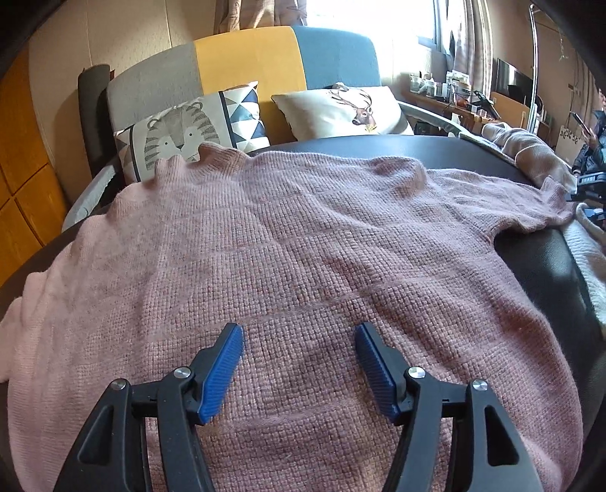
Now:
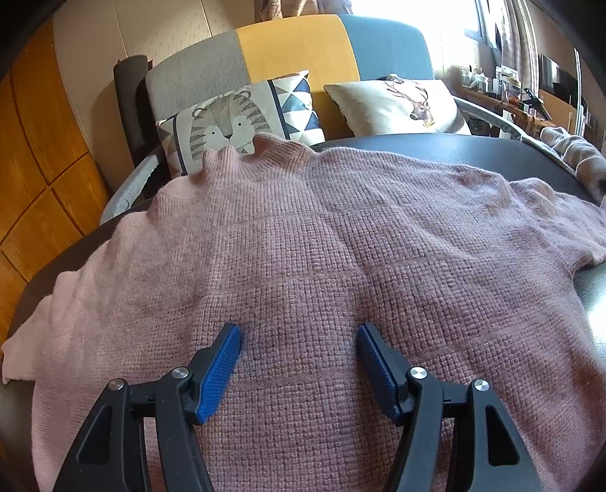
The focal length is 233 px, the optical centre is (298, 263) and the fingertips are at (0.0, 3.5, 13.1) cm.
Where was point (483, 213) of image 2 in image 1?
[393, 195]
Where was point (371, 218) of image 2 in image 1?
[287, 204]
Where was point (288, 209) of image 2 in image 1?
[221, 204]
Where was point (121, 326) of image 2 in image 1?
[86, 308]
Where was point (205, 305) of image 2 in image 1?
[154, 279]
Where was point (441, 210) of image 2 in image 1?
[350, 194]
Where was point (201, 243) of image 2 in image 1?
[151, 235]
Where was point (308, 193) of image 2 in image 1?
[239, 191]
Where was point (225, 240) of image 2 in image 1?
[170, 230]
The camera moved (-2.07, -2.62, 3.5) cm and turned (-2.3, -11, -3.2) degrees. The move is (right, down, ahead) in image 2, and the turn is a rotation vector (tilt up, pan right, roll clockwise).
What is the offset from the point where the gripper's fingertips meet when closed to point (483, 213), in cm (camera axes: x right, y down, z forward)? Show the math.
Same point in image 1: (393, 195)
Lens distortion: too large to triangulate
Depth ≈ 14.5 cm
Right of the camera ≈ 15.4 cm
Down from the camera ≈ -4.2 cm
Offset = (right, down, depth) − fingertips = (15.4, -4.2, 14.5) − (0.0, 3.5, 13.1) = (15.4, -7.7, 1.4) cm
Would closing now pinch that exact spot? no
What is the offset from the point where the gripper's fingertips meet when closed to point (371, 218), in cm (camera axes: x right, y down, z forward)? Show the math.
Same point in image 1: (287, 204)
Lens distortion: too large to triangulate
Depth ≈ 16.2 cm
Right of the camera ≈ 5.4 cm
Down from the camera ≈ -3.3 cm
Offset = (right, down, depth) − fingertips = (5.4, -3.3, 16.2) − (0.0, 3.5, 13.1) = (5.4, -6.8, 3.1) cm
Would closing now pinch that exact spot? no
